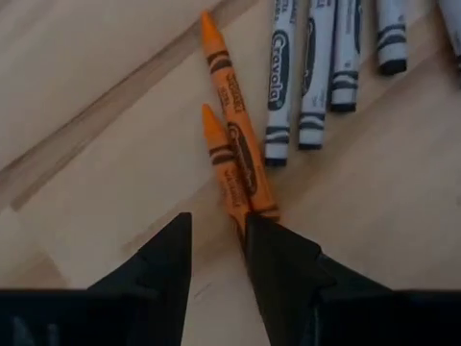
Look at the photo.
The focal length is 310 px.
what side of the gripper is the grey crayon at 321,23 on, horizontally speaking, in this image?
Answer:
Right
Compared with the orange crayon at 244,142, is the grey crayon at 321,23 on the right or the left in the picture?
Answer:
Right
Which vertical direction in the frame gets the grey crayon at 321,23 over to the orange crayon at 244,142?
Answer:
Down
